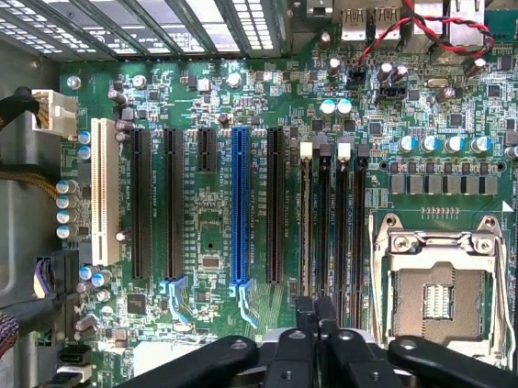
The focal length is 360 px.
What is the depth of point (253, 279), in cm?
21.8
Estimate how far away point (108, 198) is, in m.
0.210
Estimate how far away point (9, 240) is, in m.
0.195
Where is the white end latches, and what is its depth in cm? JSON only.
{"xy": [306, 150], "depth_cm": 19.7}
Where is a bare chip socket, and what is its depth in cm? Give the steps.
Position in the image: (441, 292)
Edges: (388, 287), (506, 290)
Size in pixels = √((506 - 388)² + (290 - 287)²) = 118 px
True size ≈ 6.6 cm
Depth = focal length · true size / size in pixels = 360 · 6.6 / 118 = 20.1 cm
